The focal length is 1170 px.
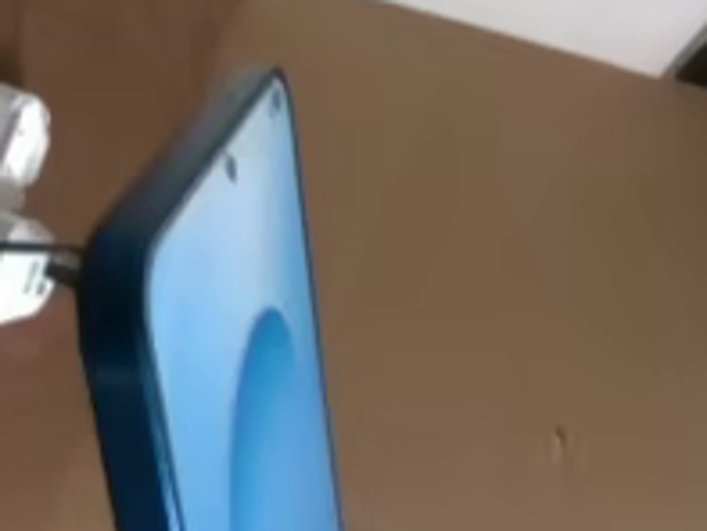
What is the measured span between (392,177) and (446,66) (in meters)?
0.104

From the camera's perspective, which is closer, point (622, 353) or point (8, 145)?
point (8, 145)

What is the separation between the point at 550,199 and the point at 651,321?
119 millimetres

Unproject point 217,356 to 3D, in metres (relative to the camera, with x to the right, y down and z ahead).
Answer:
(-0.017, 0.011, 0.145)

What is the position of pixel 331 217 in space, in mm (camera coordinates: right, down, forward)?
(-19, -41, 952)

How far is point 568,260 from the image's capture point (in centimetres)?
92.6

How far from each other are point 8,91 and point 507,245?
1.594ft

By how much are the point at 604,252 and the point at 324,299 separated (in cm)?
22.2

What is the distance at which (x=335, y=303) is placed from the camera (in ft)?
3.090

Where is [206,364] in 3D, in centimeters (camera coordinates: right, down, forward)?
(-1.8, 1.1, 13.9)

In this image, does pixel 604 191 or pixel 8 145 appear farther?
pixel 604 191

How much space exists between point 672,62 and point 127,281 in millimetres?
843

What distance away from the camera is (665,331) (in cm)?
91.2

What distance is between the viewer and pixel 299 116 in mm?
968

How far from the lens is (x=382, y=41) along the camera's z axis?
3.186 feet

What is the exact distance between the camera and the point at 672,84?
3.072ft

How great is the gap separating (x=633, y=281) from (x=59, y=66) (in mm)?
484

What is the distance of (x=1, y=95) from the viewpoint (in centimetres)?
54.3

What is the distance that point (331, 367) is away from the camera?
0.935m

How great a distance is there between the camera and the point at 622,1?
80.6cm
